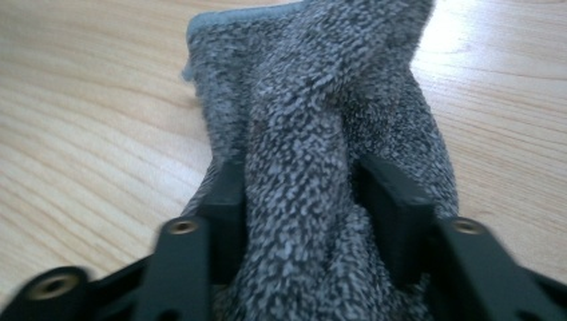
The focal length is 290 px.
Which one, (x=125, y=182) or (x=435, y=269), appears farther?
(x=125, y=182)

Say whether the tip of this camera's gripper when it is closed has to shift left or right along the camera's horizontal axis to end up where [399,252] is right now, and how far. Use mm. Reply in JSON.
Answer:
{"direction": "right", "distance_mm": 20}

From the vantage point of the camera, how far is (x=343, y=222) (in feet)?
0.259

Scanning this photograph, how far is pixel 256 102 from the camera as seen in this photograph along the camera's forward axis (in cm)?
8.0

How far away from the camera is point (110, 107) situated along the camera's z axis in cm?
14.8

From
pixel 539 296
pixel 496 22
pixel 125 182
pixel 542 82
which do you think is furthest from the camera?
pixel 496 22

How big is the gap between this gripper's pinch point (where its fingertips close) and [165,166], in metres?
0.064

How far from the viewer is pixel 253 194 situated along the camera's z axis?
7.4 cm

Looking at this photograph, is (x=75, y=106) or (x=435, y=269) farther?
(x=75, y=106)

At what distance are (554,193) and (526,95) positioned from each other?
0.174 feet

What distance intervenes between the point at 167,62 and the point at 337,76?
12.2 cm

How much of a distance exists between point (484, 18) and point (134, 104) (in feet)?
0.677

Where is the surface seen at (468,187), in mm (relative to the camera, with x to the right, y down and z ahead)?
(77, 12, 120)

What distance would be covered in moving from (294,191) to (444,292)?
0.129 ft

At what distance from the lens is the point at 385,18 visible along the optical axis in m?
0.076

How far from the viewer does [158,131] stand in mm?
139

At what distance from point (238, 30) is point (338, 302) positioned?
88 millimetres

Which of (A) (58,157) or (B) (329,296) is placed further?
(A) (58,157)

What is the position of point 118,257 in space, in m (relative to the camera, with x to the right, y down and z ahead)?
(-0.063, 0.037, 0.111)

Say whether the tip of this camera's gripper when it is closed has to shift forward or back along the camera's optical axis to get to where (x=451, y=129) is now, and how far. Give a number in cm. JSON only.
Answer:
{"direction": "forward", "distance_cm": 2.2}

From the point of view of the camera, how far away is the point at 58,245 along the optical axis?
0.374 feet

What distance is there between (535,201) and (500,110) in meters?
0.047

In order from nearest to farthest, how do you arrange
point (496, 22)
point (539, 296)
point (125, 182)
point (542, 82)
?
point (539, 296)
point (125, 182)
point (542, 82)
point (496, 22)

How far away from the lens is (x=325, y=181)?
2.80 inches

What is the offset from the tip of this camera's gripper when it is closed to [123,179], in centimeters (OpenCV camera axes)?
(-7.9, 0.2, 1.5)

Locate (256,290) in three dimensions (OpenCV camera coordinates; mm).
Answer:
(-6, 28, 63)

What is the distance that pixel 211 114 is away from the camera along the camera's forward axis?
10.3 centimetres
